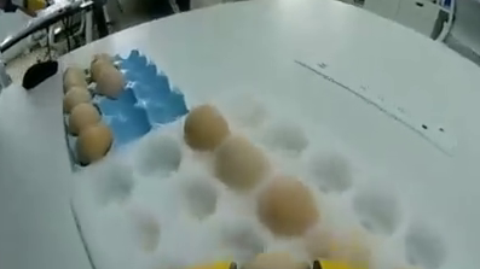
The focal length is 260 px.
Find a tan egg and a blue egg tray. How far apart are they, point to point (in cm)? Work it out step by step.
Tan egg: at (206, 128), depth ≈ 19.4 cm
Blue egg tray: at (149, 104), depth ≈ 23.7 cm
Gap in the image plane ≈ 8.1 cm
Depth gap = 23.7 - 19.4 = 4.3 cm
Distance = sqrt(gap in the image plane^2 + depth gap^2) = sqrt(8.1^2 + 4.3^2) = 9.2 cm
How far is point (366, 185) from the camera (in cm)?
17.8
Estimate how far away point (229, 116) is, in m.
0.222
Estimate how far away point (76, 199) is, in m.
0.149
